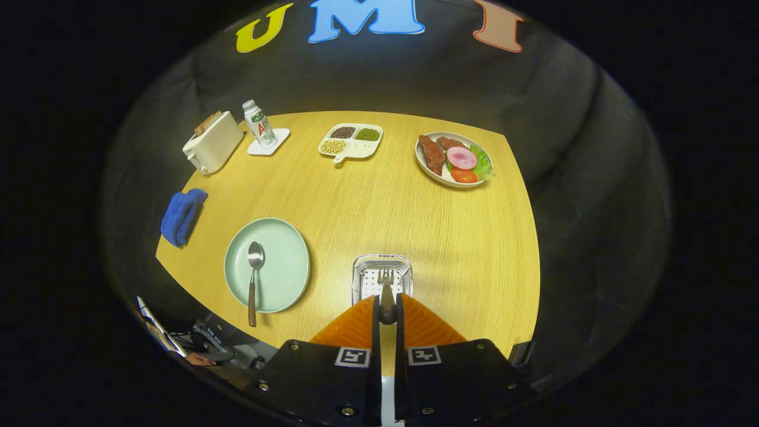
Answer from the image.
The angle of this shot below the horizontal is 60°.
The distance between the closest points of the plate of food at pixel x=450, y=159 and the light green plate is 29.5 cm.
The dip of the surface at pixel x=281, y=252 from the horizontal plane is 6°.
